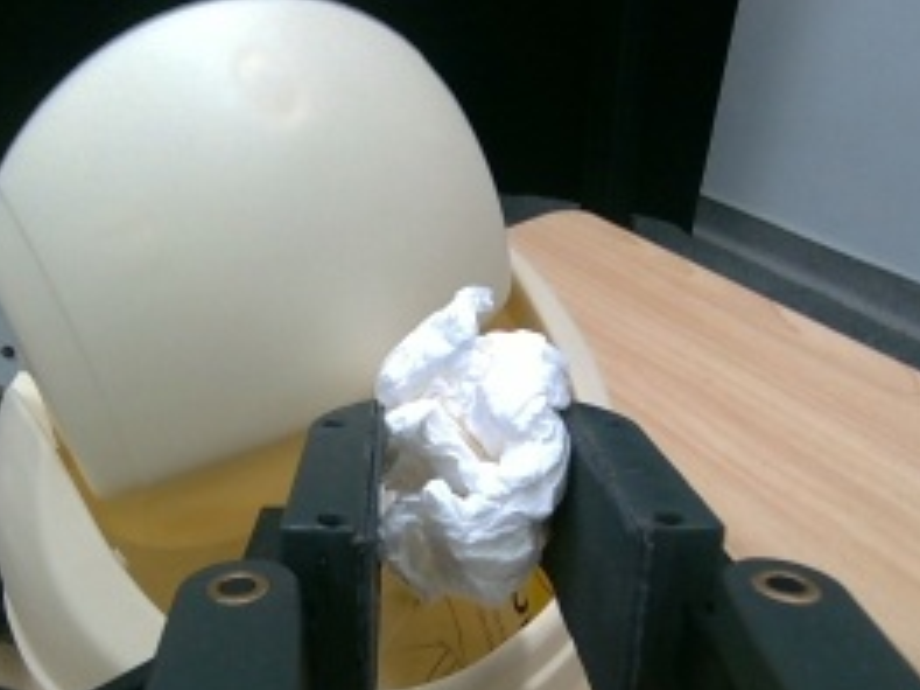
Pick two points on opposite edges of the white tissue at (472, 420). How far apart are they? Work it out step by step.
Actual size ≈ 4.3 cm
Opposite edges: (472, 288), (472, 597)
Apparent size = 597 − 288 = 309 px
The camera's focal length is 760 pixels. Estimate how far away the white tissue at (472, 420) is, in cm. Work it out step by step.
Depth = focal length × actual size ÷ apparent size = 760 × 4.3 ÷ 309 = 10.6 cm
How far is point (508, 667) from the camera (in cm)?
12.6
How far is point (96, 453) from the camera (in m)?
0.119
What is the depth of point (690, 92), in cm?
142.7
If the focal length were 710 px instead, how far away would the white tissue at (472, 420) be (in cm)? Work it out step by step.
Depth = focal length × actual size ÷ apparent size = 710 × 4.3 ÷ 309 = 9.9 cm
